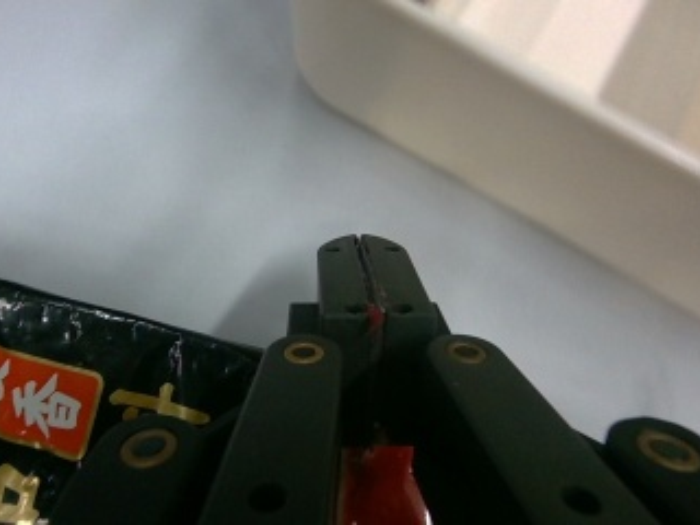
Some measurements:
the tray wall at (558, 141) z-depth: 9.0 cm
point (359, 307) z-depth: 7.9 cm
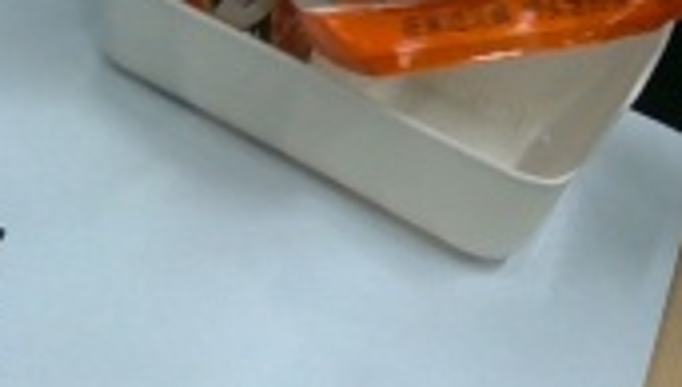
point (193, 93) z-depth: 38.0 cm
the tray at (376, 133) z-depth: 34.4 cm
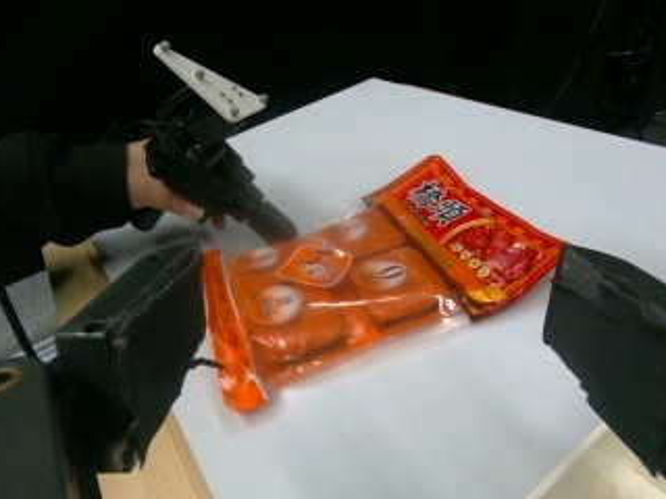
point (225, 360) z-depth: 30.8 cm
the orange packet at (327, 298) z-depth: 33.7 cm
